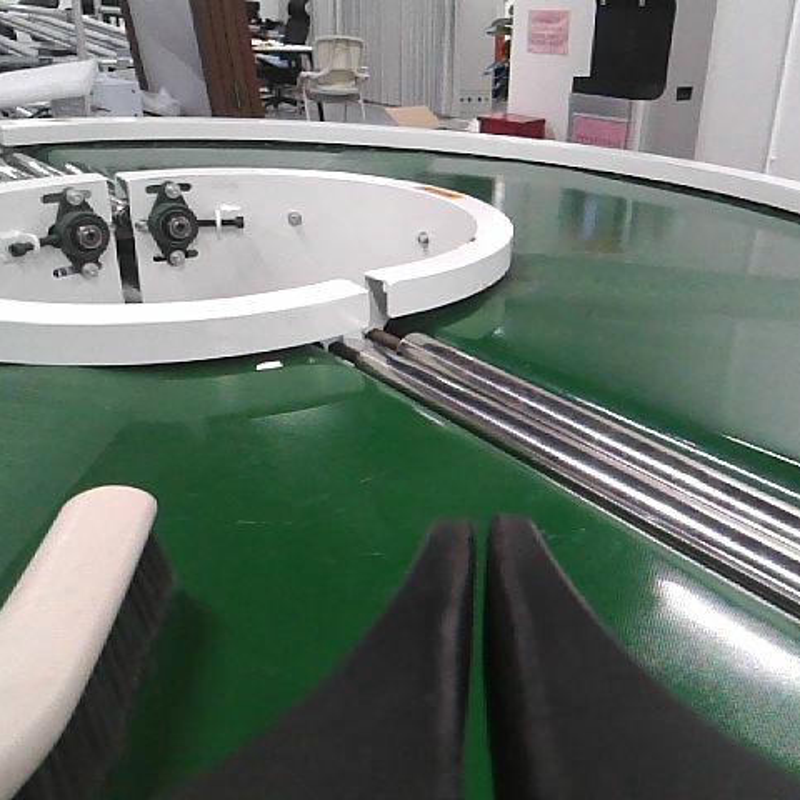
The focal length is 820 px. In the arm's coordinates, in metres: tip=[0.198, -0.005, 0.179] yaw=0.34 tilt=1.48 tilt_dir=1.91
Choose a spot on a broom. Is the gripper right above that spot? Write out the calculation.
Broom: pixel (45, 650)
Where the gripper would land: (468, 719)
Gap right in the picture ≈ -0.127 m
Gap up in the picture ≈ 0.098 m
Picture right, in the arm's axes = (cos(yaw), sin(yaw)) = (cos(0.34), sin(0.34)) = (0.943, 0.333)
Picture up, in the arm's axes = (-sin(yaw), cos(yaw)) = (-0.333, 0.943)
Move = gap right × picture right + gap up × picture up = -0.127 × (0.943, 0.333) + 0.098 × (-0.333, 0.943) = (-0.152, 0.050) m
Goal = tip + move = (0.198, -0.005) + (-0.152, 0.050) = (0.046, 0.045) m
Length of the move = √((-0.152)² + 0.050²) = 0.160 m
Lined up (within 0.02 m)? 0.160 ≥ 0.02, so no
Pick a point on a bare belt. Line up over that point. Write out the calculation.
Bare belt: pixel (312, 484)
Where the gripper would land: (468, 719)
Gap right in the picture ≈ -0.079 m
Gap up in the picture ≈ 0.290 m
Picture right, in the arm's axes = (cos(yaw), sin(yaw)) = (cos(0.34), sin(0.34)) = (0.943, 0.333)
Picture up, in the arm's axes = (-sin(yaw), cos(yaw)) = (-0.333, 0.943)
Move = gap right × picture right + gap up × picture up = -0.079 × (0.943, 0.333) + 0.290 × (-0.333, 0.943) = (-0.171, 0.247) m
Goal = tip + move = (0.198, -0.005) + (-0.171, 0.247) = (0.027, 0.242) m
Length of the move = √((-0.171)² + 0.247²) = 0.300 m
Lined up before the move (within 0.02 m)? 0.300 ≥ 0.02, so no
